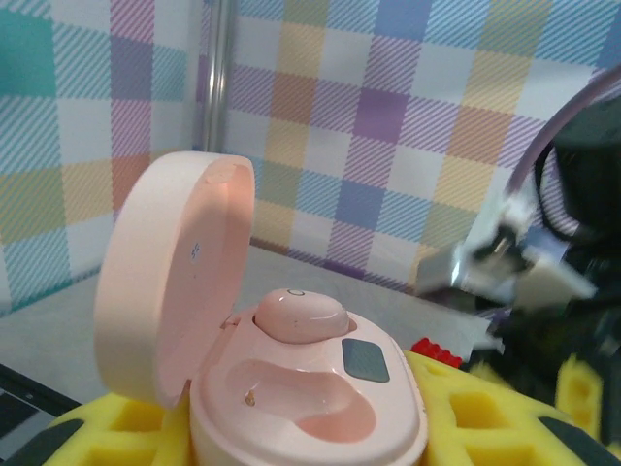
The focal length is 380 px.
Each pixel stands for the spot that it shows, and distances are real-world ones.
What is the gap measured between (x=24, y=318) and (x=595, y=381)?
0.560m

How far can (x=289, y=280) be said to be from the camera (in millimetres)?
674

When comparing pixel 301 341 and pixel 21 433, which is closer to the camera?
pixel 301 341

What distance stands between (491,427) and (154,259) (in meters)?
0.063

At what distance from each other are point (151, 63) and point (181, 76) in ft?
0.275

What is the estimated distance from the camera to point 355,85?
70.7 centimetres

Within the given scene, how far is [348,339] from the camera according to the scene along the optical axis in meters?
0.082

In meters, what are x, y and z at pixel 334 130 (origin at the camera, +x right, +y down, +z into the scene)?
(0.057, -0.202, 0.744)

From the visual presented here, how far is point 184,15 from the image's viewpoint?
658 mm

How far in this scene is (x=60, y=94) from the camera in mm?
485

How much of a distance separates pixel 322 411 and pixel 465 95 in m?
0.704

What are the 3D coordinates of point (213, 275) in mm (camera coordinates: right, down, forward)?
(-22, 10, 90)

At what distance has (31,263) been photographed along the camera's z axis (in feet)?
1.660

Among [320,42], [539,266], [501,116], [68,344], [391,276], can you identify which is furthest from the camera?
[391,276]

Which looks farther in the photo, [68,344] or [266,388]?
[68,344]

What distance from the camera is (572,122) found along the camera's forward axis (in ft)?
0.720

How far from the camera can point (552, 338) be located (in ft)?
0.647

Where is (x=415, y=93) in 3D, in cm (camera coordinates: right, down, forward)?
(19.8, -25.1, 67.8)

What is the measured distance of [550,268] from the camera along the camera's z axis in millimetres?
203

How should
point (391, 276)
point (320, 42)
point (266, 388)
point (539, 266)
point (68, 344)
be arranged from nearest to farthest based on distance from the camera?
point (266, 388)
point (539, 266)
point (68, 344)
point (320, 42)
point (391, 276)

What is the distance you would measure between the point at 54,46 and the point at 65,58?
0.060ft

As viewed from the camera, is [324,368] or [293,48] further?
[293,48]

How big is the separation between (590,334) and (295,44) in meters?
0.697
